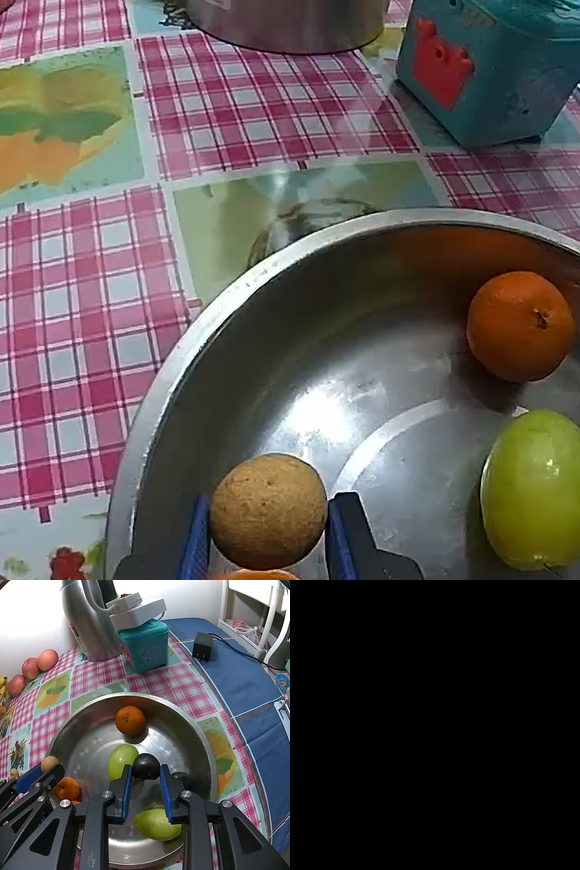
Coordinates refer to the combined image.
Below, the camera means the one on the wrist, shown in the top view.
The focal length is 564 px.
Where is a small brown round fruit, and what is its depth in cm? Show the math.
Location: (268, 511)
Edges: (209, 511), (326, 511)
Apparent span = 326 - 209 = 117 px
Physical span ≈ 2.4 cm
Depth = focal length * physical span / apparent span = 564 * 2.4 / 117 = 11.6 cm
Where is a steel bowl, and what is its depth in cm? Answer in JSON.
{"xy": [252, 300], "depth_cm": 16.9}
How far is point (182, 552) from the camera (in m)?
0.10
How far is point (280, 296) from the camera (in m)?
0.17
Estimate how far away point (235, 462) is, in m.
0.17
